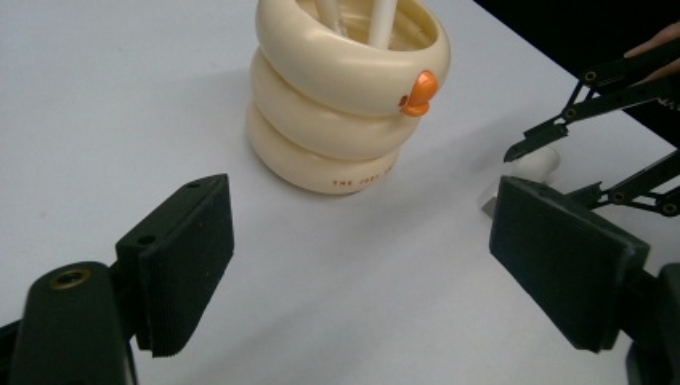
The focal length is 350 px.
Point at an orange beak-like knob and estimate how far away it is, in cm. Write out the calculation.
Pixel: (414, 103)
Opposite edges: (408, 114), (434, 77)
Span in pixels = sqrt((434 - 408)^2 + (114 - 77)^2) = 45 px
True span ≈ 2.0 cm
Distance = focal length * true span / span in pixels = 350 * 2.0 / 45 = 15.6 cm
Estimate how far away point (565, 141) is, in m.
0.347
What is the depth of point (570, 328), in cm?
7.9
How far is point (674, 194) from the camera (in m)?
0.193
